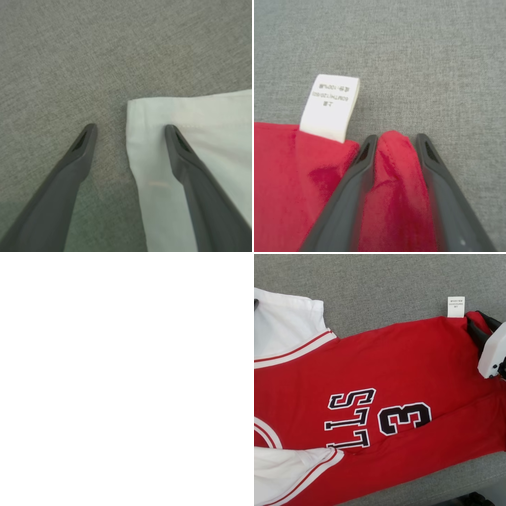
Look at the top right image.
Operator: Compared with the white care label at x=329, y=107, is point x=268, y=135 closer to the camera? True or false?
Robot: False
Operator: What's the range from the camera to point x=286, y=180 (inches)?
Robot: Approximately 4.2 inches.
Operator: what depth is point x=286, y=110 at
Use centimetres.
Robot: Around 12.0 centimetres.
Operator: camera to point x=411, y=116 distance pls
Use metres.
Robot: About 0.102 metres from the camera.
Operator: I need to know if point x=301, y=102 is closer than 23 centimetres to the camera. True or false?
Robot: True
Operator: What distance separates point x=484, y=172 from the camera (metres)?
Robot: That's 0.085 metres.
